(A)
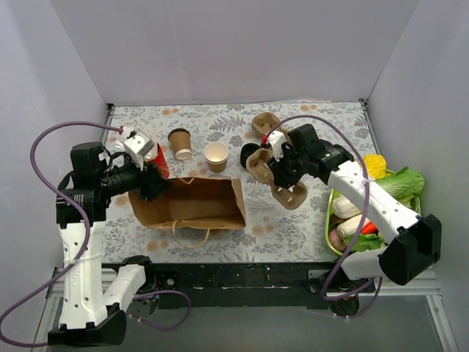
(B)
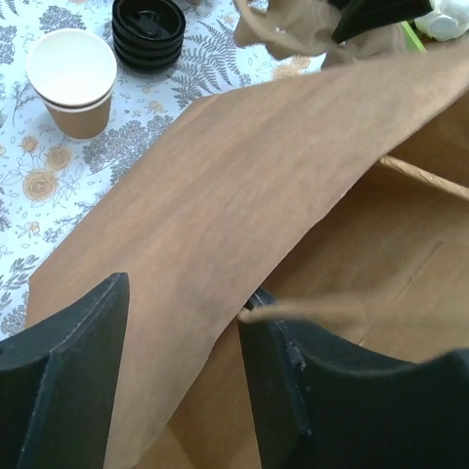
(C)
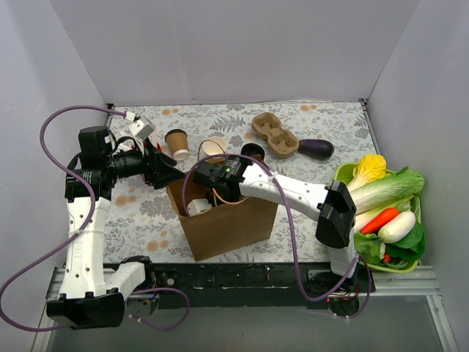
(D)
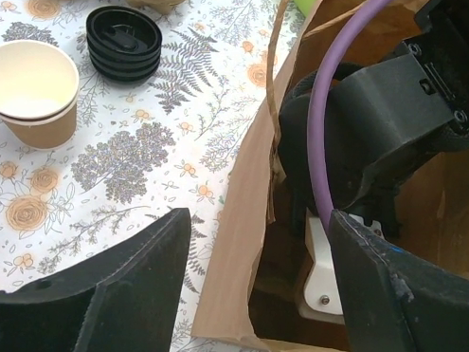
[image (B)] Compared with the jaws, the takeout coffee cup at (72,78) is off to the left.
